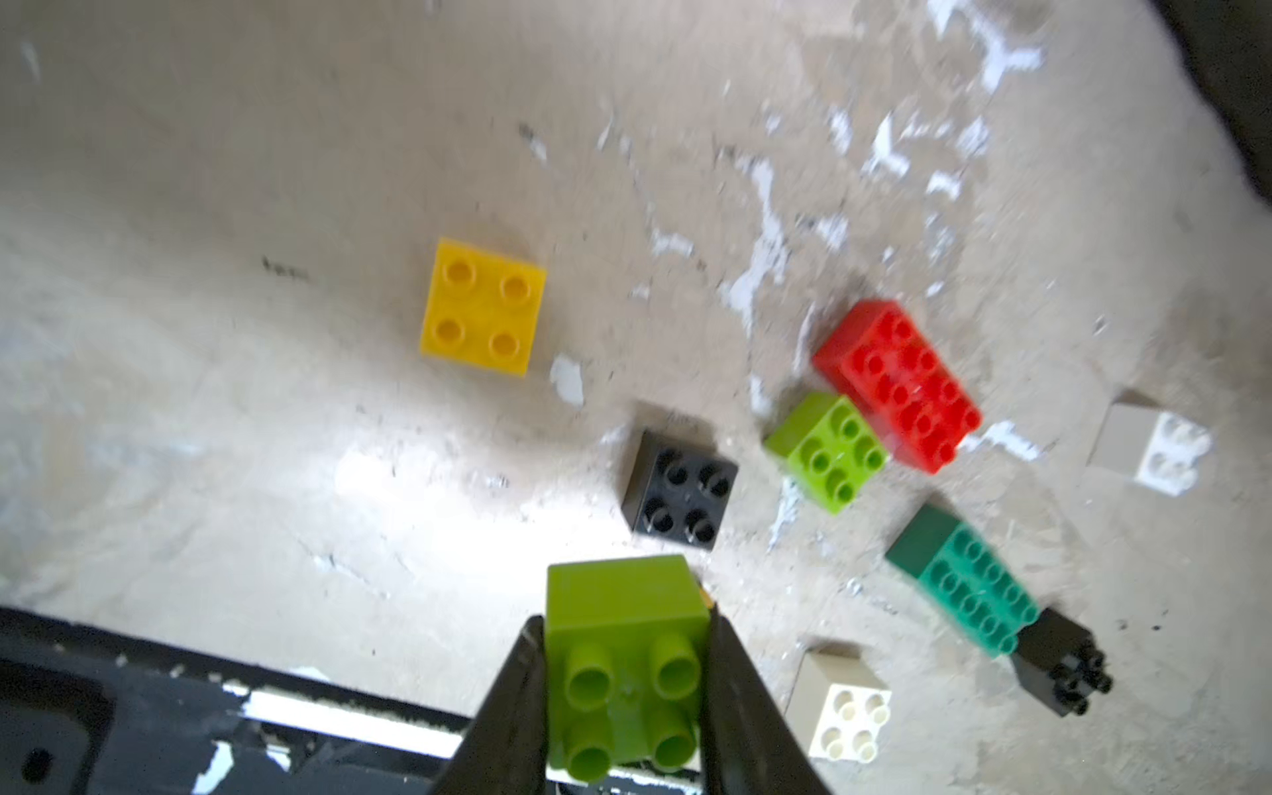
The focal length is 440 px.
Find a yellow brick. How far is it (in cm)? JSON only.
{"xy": [484, 305], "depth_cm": 13.2}
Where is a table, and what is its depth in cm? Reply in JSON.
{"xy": [240, 171], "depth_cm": 13.1}
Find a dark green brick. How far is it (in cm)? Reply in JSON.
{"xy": [964, 579], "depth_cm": 18.9}
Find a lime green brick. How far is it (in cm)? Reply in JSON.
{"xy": [623, 661], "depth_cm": 8.4}
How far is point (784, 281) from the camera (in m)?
0.174
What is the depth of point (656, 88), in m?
0.154
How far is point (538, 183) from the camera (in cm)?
15.0
